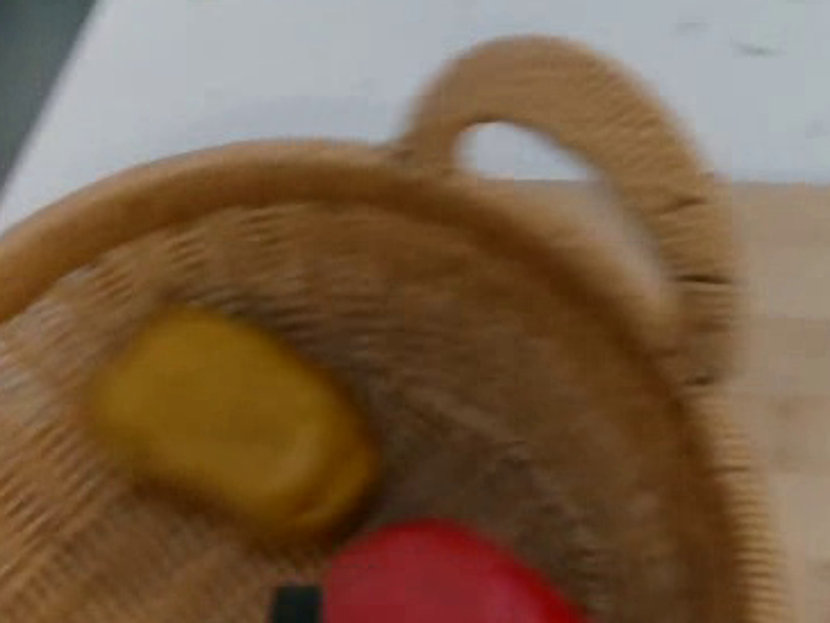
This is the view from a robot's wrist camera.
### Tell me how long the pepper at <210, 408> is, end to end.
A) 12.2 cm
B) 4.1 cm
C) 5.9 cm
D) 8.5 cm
D

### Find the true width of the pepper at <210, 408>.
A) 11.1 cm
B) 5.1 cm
B

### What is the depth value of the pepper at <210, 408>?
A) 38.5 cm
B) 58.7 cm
A

